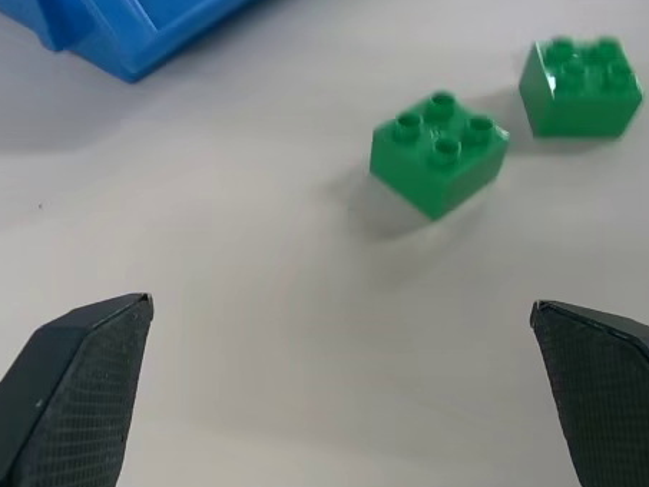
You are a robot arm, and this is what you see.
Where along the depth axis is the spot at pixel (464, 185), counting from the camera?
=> It's about 18.8 centimetres away.
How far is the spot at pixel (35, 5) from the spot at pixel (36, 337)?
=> roughly 19.4 centimetres
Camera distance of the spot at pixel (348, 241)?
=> Approximately 18.8 centimetres.
